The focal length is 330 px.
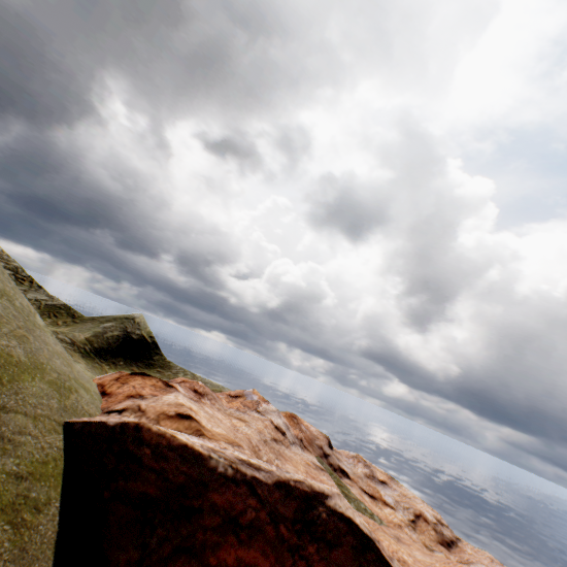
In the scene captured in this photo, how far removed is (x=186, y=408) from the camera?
14.3 metres

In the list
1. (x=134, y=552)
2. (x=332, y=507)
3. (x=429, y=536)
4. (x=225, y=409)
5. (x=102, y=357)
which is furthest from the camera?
(x=429, y=536)

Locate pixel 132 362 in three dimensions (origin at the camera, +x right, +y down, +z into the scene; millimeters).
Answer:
(-13299, 7037, 28885)

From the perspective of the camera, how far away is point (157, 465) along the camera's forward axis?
35.3ft

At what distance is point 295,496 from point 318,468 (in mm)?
11380

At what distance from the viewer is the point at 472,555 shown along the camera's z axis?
99.9 ft

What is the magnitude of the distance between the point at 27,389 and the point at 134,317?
75.4ft

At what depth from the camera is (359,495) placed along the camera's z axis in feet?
88.8

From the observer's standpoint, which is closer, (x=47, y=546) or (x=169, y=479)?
(x=47, y=546)

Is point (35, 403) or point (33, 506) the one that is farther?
point (35, 403)

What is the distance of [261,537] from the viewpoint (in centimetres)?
1082

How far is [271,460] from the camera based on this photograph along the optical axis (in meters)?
17.8

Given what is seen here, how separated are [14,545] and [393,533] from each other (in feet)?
82.9

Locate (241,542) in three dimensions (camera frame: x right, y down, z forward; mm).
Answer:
(-1331, 8253, 10462)

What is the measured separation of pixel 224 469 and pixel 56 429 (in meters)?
5.69

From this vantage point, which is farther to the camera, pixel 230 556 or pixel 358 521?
pixel 358 521

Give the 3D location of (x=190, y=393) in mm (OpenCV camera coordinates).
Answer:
(-5233, 6207, 18418)

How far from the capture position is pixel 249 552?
10.4 metres

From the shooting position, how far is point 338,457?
101ft

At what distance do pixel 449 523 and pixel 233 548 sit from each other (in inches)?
3314

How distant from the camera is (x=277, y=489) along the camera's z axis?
11580 millimetres

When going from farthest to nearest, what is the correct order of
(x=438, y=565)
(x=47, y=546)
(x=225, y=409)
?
(x=438, y=565)
(x=225, y=409)
(x=47, y=546)

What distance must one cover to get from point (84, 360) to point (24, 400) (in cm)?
1693
